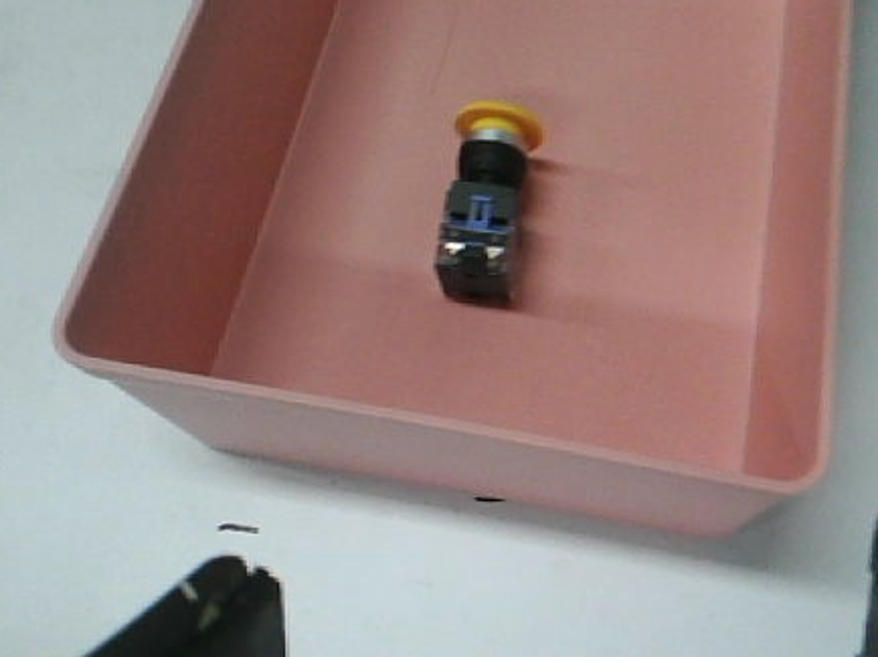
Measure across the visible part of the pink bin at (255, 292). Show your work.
Physical size ~ 23.5 cm
Edges: (123, 179), (838, 214)
Size in the image = sqrt((838 - 123)**2 + (214 - 179)**2) = 716 px
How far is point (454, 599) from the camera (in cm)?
37.2
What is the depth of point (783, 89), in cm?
46.0
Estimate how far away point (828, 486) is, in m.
0.39
